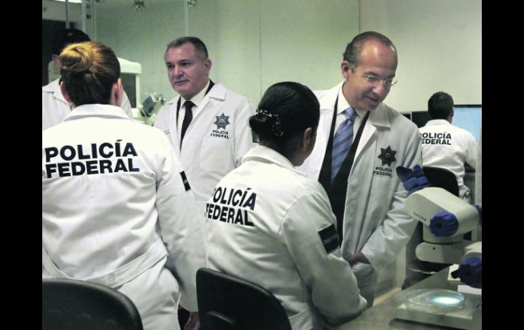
**For the log: distance between the eyeglasses near (378, 80) and point (254, 89)? Answer in a sentence.**
Taking depth into account, the eyeglasses near (378, 80) and point (254, 89) are 0.57 metres apart.

**Which is farther out, point (254, 89) or the eyeglasses near (378, 80)? Answer in a sentence.**
Between point (254, 89) and the eyeglasses near (378, 80), the one lying at greater depth is point (254, 89).

**Looking at this photo, what's the depth of point (340, 109)? Answer in a sentence.**
The z-distance from the camera to point (340, 109) is 2.85 metres.

**From where this photo was taken, how far away is point (452, 165)? Answer in a sentence.**
Point (452, 165) is at a depth of 2.70 metres.

**Are the camera and point (274, 8) separated by more than 2 metres?**
yep

**Checking: how far is point (340, 109) from point (452, 165)? Answer in a sentence.**
A string stretched from point (340, 109) to point (452, 165) would measure 0.39 metres.

